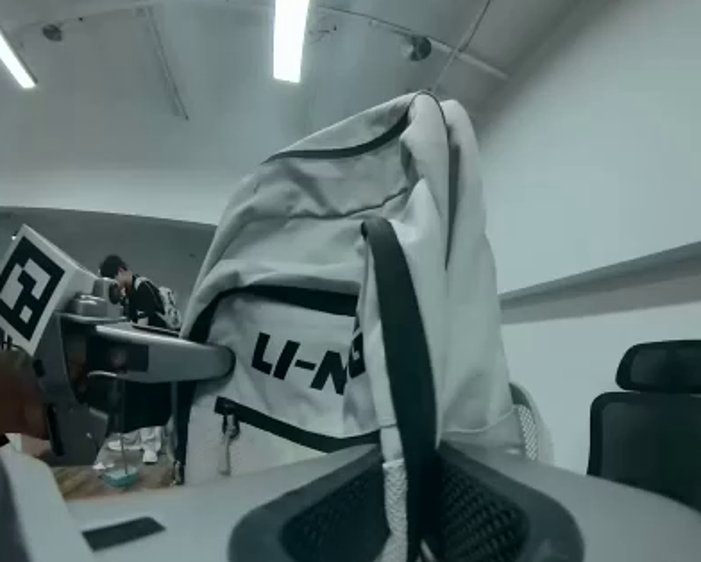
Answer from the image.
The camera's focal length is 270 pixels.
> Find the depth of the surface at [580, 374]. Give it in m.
0.79 m, roughly.
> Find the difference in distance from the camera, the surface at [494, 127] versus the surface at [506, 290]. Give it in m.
About 0.33 m further away.
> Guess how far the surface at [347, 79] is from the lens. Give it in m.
It's about 1.92 m away.
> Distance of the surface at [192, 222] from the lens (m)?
2.59 m, roughly.
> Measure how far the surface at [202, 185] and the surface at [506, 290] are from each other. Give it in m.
Straight line: 2.90 m.
